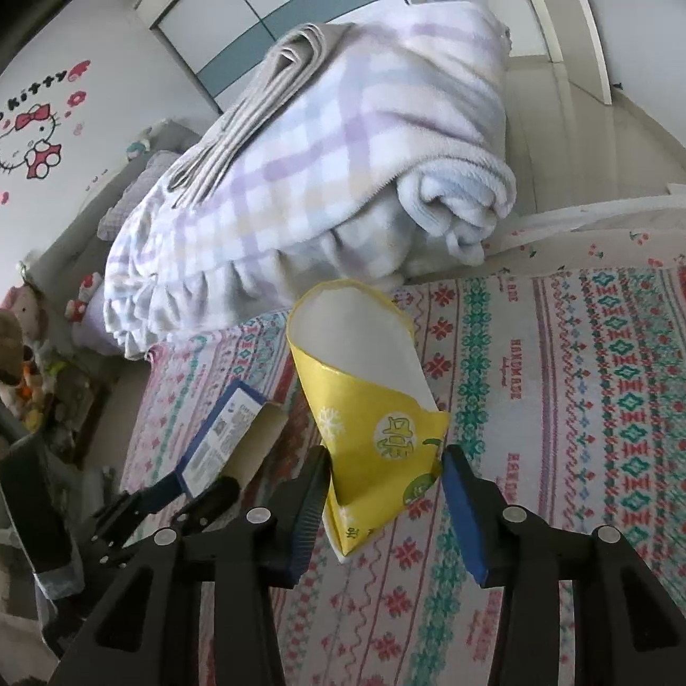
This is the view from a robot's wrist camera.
Pick the nearer of the squashed yellow paper cup and the patterned bedspread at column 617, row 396.
the squashed yellow paper cup
Could you tell me the width of the squashed yellow paper cup?
~4.4 centimeters
